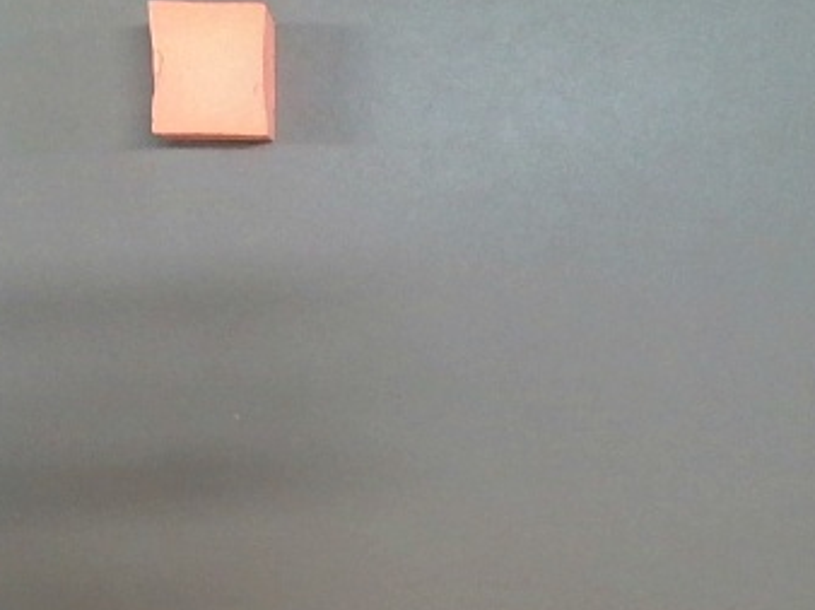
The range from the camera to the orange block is 47 cm.
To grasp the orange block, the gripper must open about 6 cm.
